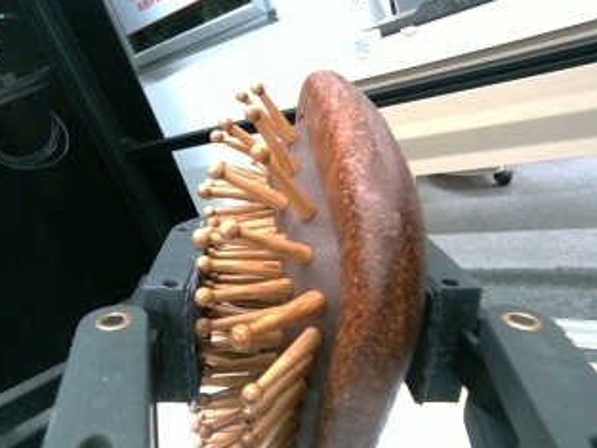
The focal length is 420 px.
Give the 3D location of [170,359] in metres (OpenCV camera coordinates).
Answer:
(-0.025, 0.026, 0.078)

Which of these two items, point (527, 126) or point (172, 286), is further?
point (527, 126)

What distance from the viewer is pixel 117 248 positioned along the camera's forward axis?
1508 mm

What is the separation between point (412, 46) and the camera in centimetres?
112.2

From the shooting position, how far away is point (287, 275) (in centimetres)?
9.0

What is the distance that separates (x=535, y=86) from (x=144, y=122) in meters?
1.132

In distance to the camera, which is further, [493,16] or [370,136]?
[493,16]

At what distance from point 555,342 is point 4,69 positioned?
146.5 cm

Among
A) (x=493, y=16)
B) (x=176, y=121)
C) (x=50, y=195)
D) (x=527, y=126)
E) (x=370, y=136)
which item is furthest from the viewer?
(x=176, y=121)

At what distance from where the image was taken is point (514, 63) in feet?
2.730

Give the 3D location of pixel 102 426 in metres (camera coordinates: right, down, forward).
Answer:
(-0.024, 0.025, 0.049)

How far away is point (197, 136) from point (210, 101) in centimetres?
29.7

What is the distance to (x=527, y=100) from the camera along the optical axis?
114.9 cm

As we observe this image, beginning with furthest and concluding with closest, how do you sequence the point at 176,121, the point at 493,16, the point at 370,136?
1. the point at 176,121
2. the point at 493,16
3. the point at 370,136

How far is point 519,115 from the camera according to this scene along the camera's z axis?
1180 millimetres

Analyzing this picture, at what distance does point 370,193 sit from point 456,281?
0.095 feet

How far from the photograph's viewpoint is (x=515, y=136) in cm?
121.9

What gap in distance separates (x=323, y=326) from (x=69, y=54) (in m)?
1.423

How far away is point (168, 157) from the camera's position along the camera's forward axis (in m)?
1.373

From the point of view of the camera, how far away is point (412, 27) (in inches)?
49.91

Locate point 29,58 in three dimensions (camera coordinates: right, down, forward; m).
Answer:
(-0.819, -0.508, 1.175)

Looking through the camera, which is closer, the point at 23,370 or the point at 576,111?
the point at 576,111

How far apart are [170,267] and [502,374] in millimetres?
62
